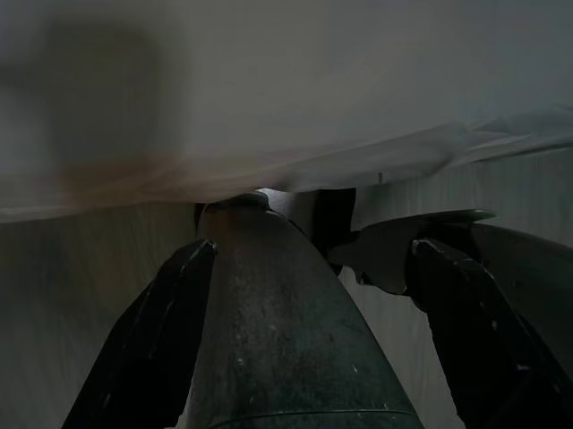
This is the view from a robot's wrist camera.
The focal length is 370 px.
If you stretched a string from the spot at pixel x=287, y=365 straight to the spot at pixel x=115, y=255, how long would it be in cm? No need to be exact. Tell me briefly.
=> roughly 48 cm
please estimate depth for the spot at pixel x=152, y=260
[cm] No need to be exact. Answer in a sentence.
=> The camera is 54 cm from the spot at pixel x=152, y=260.
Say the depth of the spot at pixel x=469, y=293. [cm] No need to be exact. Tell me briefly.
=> Somewhere near 8 cm.
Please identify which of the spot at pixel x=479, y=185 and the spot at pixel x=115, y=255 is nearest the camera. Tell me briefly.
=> Looks like the spot at pixel x=115, y=255.
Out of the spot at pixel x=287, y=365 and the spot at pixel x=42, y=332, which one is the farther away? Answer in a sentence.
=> The spot at pixel x=42, y=332, it's more distant.
